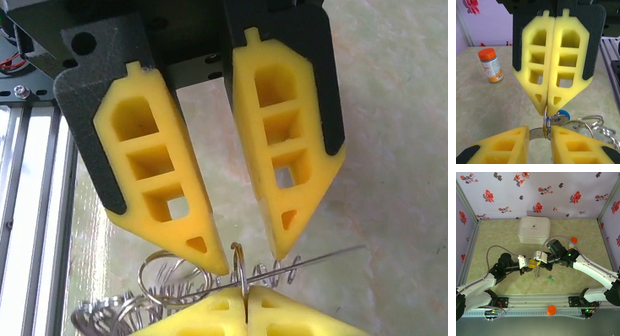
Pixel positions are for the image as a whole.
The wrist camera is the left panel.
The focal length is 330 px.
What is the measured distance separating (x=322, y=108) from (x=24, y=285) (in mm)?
294

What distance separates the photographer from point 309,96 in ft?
0.293

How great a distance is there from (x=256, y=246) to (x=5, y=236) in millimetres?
221

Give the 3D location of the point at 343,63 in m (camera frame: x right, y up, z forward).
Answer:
(0.136, 0.120, 0.370)

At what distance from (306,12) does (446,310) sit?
302 millimetres

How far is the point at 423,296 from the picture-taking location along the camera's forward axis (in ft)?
0.904

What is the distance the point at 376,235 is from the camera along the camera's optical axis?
0.971 feet

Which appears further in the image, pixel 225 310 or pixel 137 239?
pixel 137 239

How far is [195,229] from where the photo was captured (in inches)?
3.68

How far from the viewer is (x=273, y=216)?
0.310 ft

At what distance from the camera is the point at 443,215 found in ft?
0.995

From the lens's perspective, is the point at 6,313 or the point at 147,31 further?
the point at 6,313

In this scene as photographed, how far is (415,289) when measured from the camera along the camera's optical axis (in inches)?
10.93

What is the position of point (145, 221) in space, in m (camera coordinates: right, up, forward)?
(-0.022, -0.015, 0.092)

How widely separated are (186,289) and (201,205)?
0.216 metres

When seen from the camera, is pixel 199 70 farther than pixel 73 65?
Yes

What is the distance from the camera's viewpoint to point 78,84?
0.281 ft
